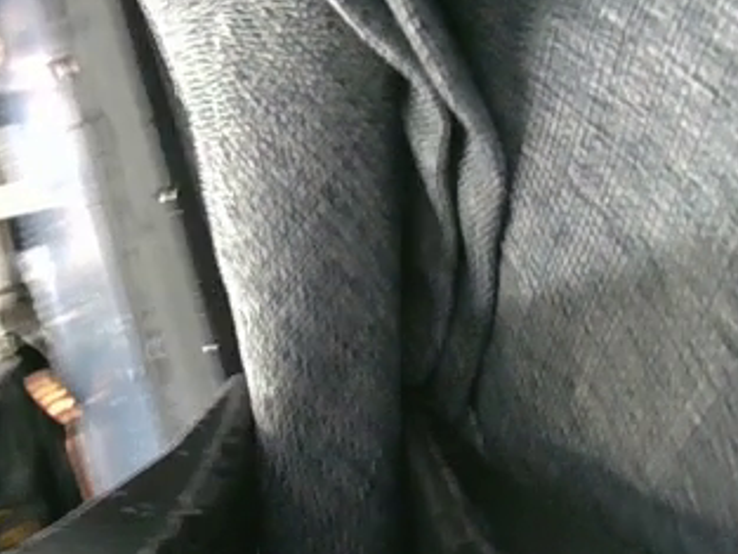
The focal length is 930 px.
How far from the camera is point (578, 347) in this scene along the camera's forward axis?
0.380 ft

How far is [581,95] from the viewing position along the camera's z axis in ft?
0.346

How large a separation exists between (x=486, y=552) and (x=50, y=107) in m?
0.430

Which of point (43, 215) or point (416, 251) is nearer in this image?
point (416, 251)

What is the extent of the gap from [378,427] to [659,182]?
49 millimetres

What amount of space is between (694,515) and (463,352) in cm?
3.9

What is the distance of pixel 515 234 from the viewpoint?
12.1 centimetres

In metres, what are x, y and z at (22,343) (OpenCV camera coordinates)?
(-0.329, 0.063, 0.862)

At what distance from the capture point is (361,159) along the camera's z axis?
0.121 m

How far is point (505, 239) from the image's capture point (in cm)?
12.3

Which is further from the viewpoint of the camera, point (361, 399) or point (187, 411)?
point (187, 411)

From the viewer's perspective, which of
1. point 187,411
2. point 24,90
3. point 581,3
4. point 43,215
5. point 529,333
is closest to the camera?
point 581,3

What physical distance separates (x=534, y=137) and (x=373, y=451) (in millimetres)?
46

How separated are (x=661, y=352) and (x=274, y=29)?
62 mm

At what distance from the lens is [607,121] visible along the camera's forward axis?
103mm

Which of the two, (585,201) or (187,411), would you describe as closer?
(585,201)

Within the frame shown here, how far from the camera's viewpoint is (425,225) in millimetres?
129

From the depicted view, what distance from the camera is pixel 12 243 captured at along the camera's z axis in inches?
31.01

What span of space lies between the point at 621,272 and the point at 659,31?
0.028 metres

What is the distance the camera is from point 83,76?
35.1 cm

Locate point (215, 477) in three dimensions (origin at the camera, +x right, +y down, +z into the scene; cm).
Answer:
(-1.7, 2.2, 10.1)

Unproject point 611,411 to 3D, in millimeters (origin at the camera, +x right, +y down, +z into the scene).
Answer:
(29, 16, 113)

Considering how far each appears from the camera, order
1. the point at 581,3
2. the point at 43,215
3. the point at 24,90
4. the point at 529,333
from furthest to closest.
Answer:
the point at 43,215
the point at 24,90
the point at 529,333
the point at 581,3
